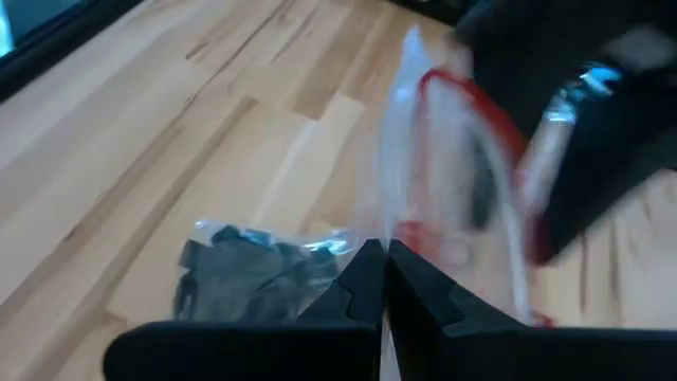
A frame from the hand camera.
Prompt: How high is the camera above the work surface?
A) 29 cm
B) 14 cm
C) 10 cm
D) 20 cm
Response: A) 29 cm

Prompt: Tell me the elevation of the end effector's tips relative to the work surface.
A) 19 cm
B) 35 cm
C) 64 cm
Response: A) 19 cm

